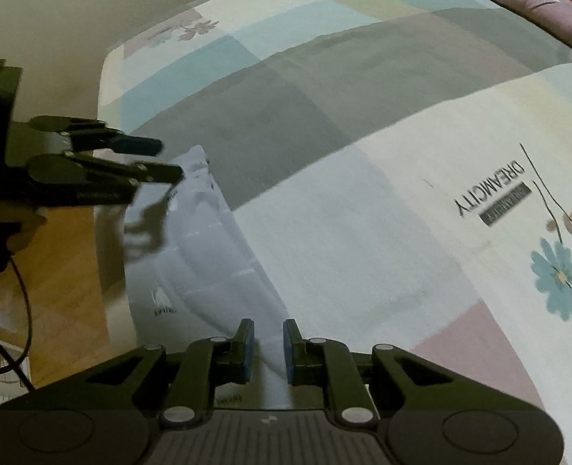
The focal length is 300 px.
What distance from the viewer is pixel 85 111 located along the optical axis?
1.261 meters

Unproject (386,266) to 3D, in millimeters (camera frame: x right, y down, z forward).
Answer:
(73, 23, 209)

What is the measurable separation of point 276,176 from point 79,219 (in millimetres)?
1155

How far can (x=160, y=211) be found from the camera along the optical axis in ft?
0.902

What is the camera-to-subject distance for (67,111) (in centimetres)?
120.5

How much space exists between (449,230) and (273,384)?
0.566 feet

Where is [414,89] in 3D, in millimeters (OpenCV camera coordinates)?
(148, -165, 298)

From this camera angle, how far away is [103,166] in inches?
7.58

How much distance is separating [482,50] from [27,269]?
67.03 inches

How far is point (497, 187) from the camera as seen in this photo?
0.725ft

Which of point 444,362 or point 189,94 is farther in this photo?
point 189,94

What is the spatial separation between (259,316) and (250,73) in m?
0.331

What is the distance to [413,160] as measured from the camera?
0.249 meters

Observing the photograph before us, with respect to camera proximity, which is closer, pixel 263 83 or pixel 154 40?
pixel 263 83

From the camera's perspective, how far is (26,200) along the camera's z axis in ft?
0.528

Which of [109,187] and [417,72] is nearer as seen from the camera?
[109,187]

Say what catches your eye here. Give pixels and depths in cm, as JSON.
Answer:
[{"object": "grey striped garment", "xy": [198, 262], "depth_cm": 23.9}]

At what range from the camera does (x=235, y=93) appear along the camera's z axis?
35.7 cm
